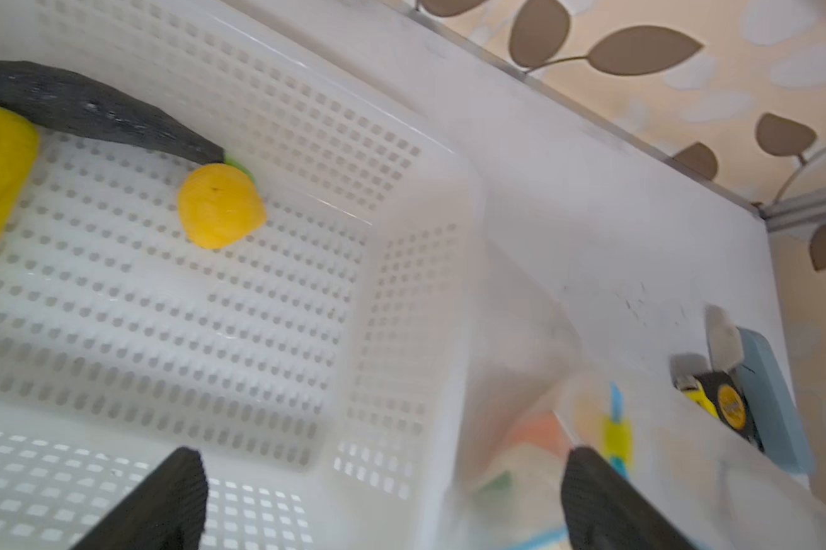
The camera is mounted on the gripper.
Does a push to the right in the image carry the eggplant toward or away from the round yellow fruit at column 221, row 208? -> Toward.
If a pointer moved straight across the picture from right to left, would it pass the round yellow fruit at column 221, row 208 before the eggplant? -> Yes.
